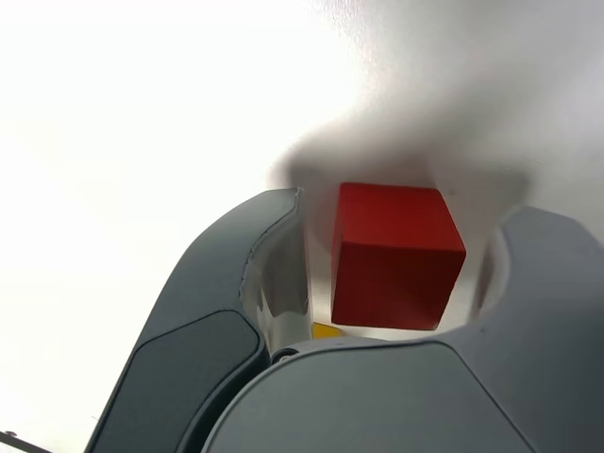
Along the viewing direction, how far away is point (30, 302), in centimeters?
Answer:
approx. 20.7 cm
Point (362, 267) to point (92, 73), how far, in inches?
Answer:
approx. 4.6 in
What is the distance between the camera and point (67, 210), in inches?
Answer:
approx. 6.6 in
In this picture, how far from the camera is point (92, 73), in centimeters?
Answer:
approx. 13.1 cm
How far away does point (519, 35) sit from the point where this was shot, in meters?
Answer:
approx. 0.115 m
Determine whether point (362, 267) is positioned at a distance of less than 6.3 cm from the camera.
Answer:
no
